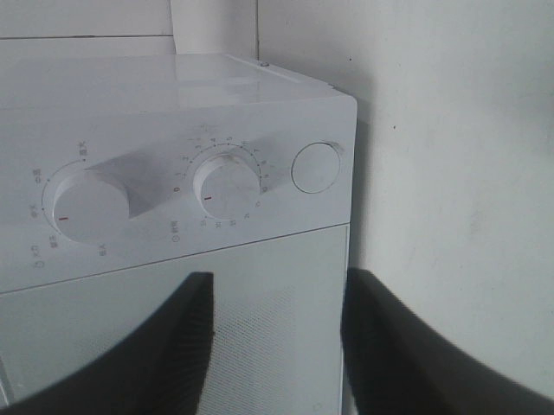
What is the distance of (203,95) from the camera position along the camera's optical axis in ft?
0.891

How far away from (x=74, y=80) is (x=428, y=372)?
12.89 inches

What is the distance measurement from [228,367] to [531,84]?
0.261m

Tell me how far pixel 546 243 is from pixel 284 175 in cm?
14.6

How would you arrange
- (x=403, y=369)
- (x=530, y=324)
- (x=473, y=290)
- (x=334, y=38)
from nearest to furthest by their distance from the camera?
(x=403, y=369) < (x=530, y=324) < (x=473, y=290) < (x=334, y=38)

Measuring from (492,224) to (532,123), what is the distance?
5.3cm

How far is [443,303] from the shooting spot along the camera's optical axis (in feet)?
0.837

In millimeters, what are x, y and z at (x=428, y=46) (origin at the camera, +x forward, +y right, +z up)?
(236, 82, 78)

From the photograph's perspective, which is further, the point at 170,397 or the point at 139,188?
the point at 139,188

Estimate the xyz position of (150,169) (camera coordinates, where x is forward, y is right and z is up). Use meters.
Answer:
(0.244, -0.071, 0.012)

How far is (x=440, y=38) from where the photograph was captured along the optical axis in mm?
228

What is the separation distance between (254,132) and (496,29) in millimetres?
134

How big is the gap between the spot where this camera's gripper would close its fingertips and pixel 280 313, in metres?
0.205

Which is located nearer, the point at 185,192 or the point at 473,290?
the point at 473,290

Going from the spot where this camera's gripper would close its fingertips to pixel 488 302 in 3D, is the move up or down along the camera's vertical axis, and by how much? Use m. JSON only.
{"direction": "down", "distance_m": 0.025}

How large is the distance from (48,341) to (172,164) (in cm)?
13.1

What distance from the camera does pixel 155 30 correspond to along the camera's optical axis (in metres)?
0.980

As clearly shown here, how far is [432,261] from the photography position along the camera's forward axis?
25.8 centimetres

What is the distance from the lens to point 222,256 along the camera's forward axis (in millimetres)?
281

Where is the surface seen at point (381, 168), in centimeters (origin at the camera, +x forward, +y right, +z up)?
(29.4, 7.1, 1.6)

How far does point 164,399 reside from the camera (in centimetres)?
7.3

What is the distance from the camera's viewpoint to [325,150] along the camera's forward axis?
0.920ft

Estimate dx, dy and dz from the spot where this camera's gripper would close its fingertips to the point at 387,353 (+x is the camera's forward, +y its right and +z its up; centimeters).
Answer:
(-3.7, 2.1, 0.0)

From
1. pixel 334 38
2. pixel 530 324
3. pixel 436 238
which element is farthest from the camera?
pixel 334 38

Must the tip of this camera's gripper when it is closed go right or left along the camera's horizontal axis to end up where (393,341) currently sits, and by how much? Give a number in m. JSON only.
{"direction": "right", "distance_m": 0.022}

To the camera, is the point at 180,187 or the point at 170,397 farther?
the point at 180,187

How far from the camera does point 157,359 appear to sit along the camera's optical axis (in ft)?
0.244
